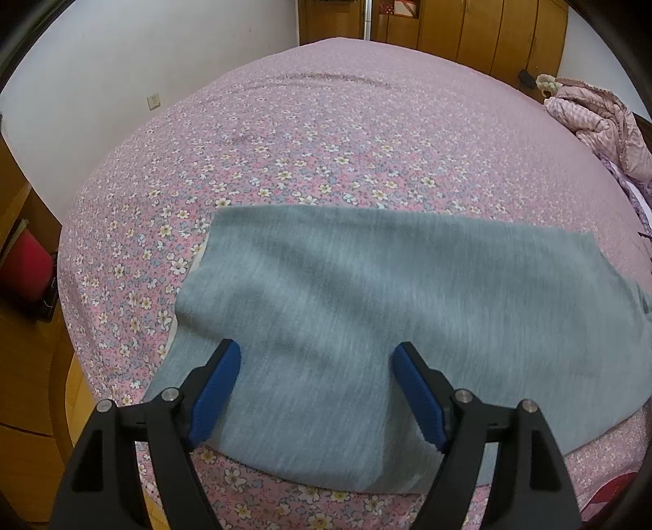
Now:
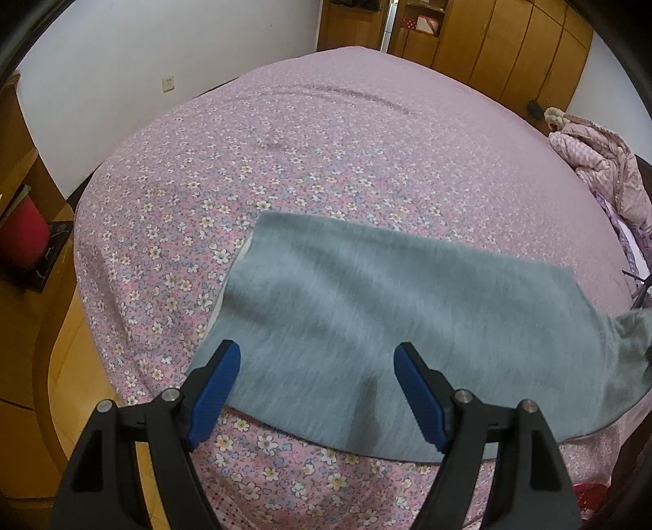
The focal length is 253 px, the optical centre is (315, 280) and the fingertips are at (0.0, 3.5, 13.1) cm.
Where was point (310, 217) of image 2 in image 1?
[272, 207]
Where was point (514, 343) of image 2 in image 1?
[542, 329]
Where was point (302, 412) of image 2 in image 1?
[271, 444]
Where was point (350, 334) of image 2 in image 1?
[325, 346]
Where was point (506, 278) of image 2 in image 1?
[525, 251]
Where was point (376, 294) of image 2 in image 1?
[358, 291]
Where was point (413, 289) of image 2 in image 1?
[407, 278]
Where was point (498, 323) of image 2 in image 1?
[522, 308]
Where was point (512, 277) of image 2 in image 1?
[531, 250]
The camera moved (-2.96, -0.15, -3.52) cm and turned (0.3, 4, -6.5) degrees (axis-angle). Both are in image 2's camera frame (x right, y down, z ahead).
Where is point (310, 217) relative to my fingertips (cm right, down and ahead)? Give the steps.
In image 1: (272, 207)
Lens distortion: small
Without the rotation = (272, 207) rotated by (-0.3, -4, 6.5) degrees = (262, 202)
Disparity in x = 262 − 310 = -48 px
Pixels from centre = 262 − 315 = -53 px
Depth = (focal length × move right − pixels from centre × move ahead) ÷ disparity = (253 × (-2.96) − (-53) × (-3.52)) ÷ (-48) = (-748.88 − 186.56) ÷ (-48) = -935.44 ÷ (-48) = 19.5 cm
Right of the camera = (x − centre x) × depth ÷ focal length = (310 − 315) × 19.5 ÷ 253 = -0.4 cm
Down from the camera = (y − centre y) × depth ÷ focal length = (217 − 280) × 19.5 ÷ 253 = -4.9 cm
Offset = (right, down, depth) − fingertips = (-0.4, -4.9, 19.5) − (0.0, 3.5, 13.1) = (-0.4, -8.4, 6.4) cm
Is that point where the fingertips would close? no
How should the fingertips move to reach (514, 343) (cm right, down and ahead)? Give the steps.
In image 1: (542, 329)
Lens distortion: too large to triangulate
Depth ≈ 16.1 cm
Right of the camera ≈ 16.9 cm
Down from the camera ≈ 5.4 cm
Offset = (right, down, depth) − fingertips = (16.9, 5.4, 16.1) − (0.0, 3.5, 13.1) = (16.9, 1.9, 3.0) cm
Is that point where the fingertips would close? no
